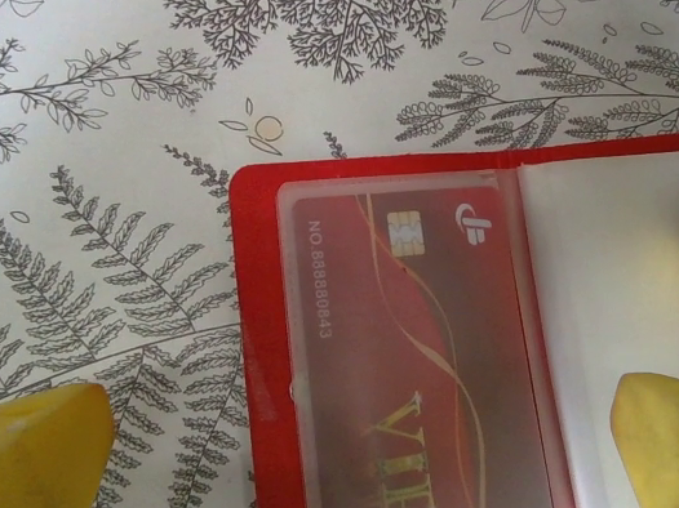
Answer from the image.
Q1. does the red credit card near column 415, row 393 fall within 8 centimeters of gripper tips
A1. yep

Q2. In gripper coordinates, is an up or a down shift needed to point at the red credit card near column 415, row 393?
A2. down

